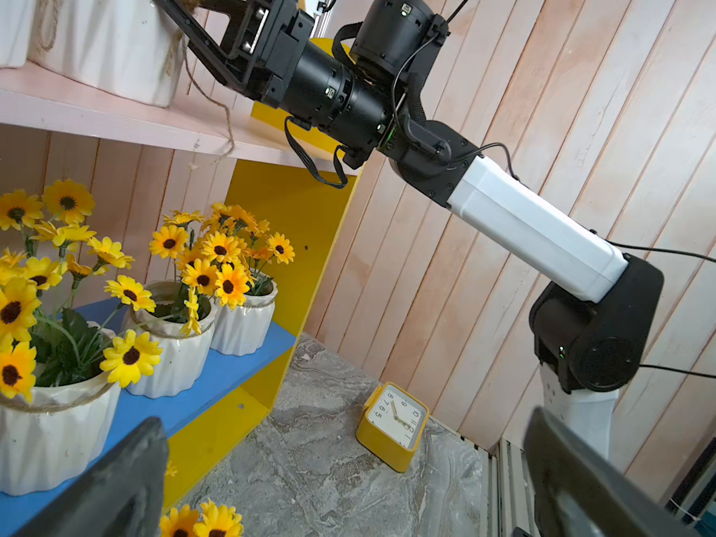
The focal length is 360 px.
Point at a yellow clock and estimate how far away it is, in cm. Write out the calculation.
Pixel: (393, 421)
Edges: (363, 408), (419, 442)
Apparent size = √((419 - 363)² + (442 - 408)²) = 66 px
Real size ≈ 10.6 cm
Depth = focal length × real size / apparent size = 360 × 10.6 / 66 = 57.8 cm
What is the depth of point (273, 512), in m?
0.451
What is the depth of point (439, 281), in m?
0.805
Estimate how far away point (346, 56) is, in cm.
29.5
